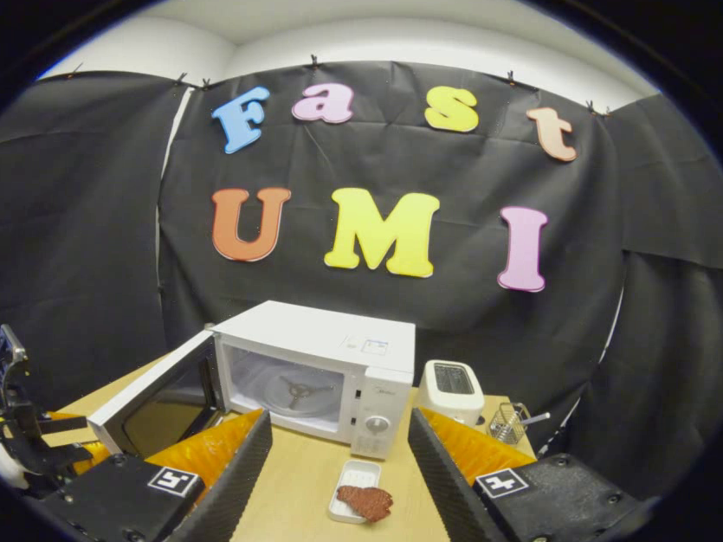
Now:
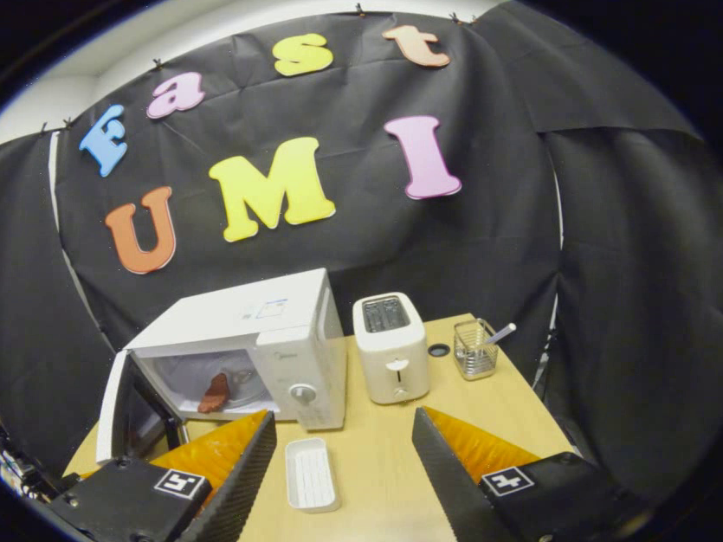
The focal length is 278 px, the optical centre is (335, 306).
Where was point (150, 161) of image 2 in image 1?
[279, 158]
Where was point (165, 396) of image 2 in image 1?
[225, 384]
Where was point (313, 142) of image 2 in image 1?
[435, 203]
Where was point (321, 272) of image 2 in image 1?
[412, 327]
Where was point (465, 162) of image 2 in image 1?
[554, 264]
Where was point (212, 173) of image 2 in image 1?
[335, 196]
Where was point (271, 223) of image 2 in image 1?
[372, 264]
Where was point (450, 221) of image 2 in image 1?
[522, 314]
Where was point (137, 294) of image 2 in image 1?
[213, 274]
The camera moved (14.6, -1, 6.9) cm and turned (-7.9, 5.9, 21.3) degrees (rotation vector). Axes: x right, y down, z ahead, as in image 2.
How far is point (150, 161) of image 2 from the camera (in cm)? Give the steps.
Match in image 1: (279, 158)
Lens distortion: too large to triangulate
Estimated depth ~ 69.4 cm
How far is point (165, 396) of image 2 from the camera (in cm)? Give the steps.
Match in image 1: (225, 384)
Lens distortion: too large to triangulate
Estimated depth ~ 50.3 cm
